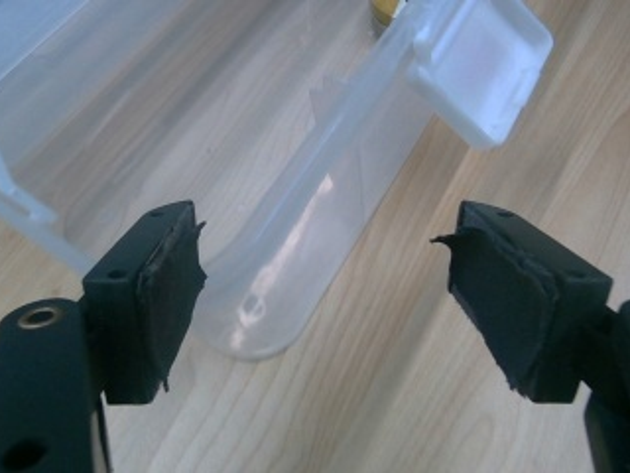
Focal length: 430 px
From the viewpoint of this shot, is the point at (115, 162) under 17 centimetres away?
no
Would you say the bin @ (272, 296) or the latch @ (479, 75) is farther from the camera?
the bin
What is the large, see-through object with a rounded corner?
A clear plastic container
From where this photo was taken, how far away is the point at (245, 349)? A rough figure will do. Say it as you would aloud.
twenty-one centimetres
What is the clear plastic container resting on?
The clear plastic container is resting on a light wood-grain surface.
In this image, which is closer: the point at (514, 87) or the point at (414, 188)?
the point at (514, 87)
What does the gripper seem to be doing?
The open gripper seems to be reaching toward the side of a clear plastic container, perhaps to grasp it or its contents.
